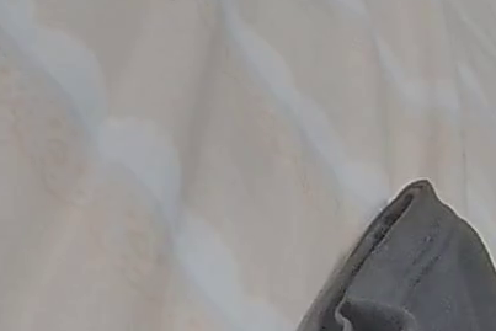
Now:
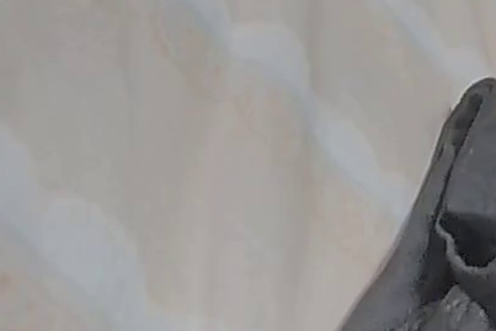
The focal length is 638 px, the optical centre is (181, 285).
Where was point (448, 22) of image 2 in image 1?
[353, 131]
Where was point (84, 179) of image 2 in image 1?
out of view
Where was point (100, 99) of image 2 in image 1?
out of view
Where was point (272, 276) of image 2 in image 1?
out of view
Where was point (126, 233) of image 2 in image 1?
out of view
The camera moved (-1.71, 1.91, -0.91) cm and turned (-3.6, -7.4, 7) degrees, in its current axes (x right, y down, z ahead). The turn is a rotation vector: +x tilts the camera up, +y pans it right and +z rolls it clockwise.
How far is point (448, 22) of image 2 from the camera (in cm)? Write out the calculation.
Match in image 1: (353, 131)
Lens distortion: too large to triangulate
Depth by eye: about 20.3 cm
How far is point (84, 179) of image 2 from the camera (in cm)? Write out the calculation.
Match in image 1: out of view, so can't triangulate
Depth by eye: about 12.0 cm
